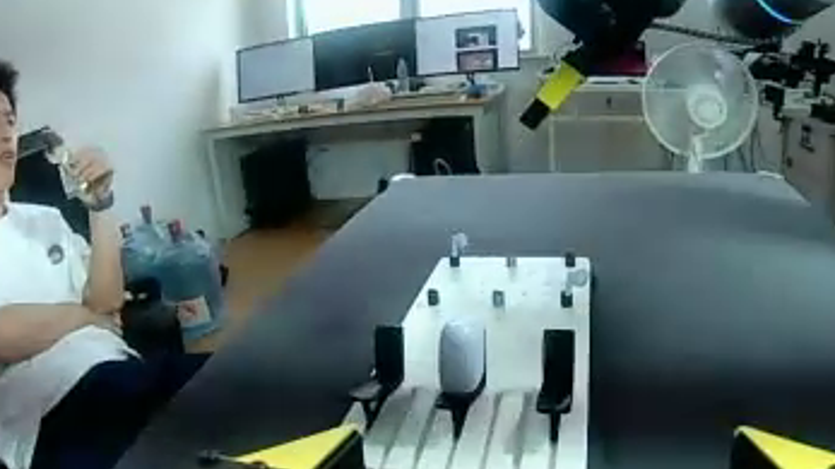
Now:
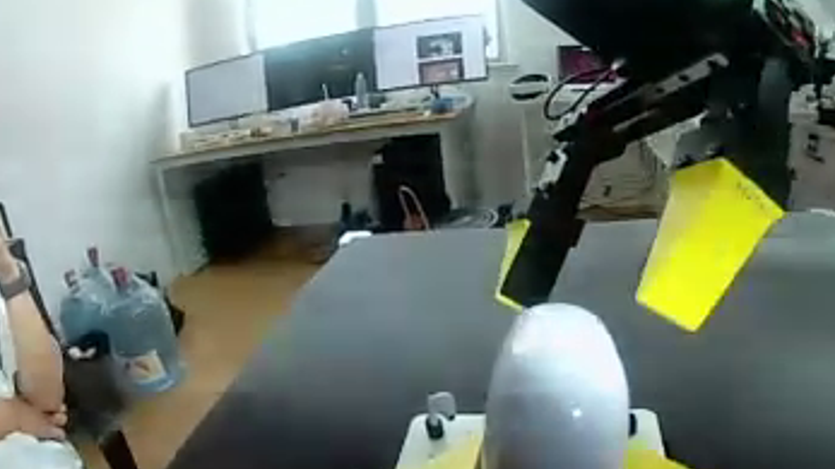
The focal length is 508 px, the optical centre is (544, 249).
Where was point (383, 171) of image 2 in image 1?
[421, 148]
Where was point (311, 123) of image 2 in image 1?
[356, 102]
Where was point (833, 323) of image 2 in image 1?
[737, 232]
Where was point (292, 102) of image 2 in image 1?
[338, 83]
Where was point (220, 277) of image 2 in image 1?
[261, 239]
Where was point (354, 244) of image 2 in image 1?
[403, 181]
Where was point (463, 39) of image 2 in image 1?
[498, 32]
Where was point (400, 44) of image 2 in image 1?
[440, 34]
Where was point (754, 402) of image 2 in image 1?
[658, 263]
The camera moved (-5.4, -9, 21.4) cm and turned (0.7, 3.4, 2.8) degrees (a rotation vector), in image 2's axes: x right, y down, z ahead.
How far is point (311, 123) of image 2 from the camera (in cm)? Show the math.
Same point in image 1: (356, 102)
Lens distortion: too large to triangulate
Depth by eye ≈ 205.3 cm
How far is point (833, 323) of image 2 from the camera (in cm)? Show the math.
Same point in image 1: (737, 232)
Lens distortion: too large to triangulate
Depth by eye ≈ 39.3 cm
